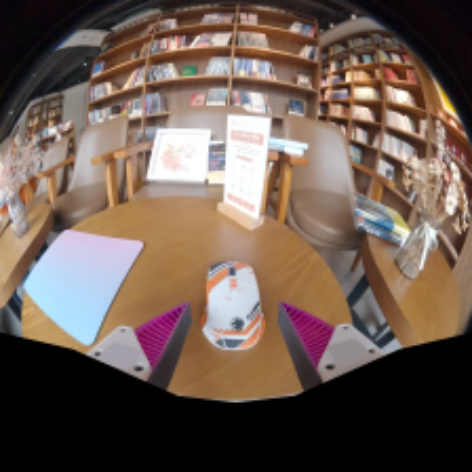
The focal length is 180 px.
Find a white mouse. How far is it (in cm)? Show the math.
Position in the image: (232, 304)
Endpoints: (207, 305), (260, 305)
Size in pixels = 260 - 207 = 53 px
True size ~ 5.6 cm
Depth = focal length * true size / size in pixels = 180 * 5.6 / 53 = 19.0 cm
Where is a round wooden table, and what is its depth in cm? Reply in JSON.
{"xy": [190, 232], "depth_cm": 33.8}
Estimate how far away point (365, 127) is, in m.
1.891
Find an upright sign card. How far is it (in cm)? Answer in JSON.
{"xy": [247, 169], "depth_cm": 32.7}
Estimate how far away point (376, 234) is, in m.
0.386
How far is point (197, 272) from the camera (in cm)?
26.1
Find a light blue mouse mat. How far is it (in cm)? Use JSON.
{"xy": [83, 281], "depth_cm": 20.6}
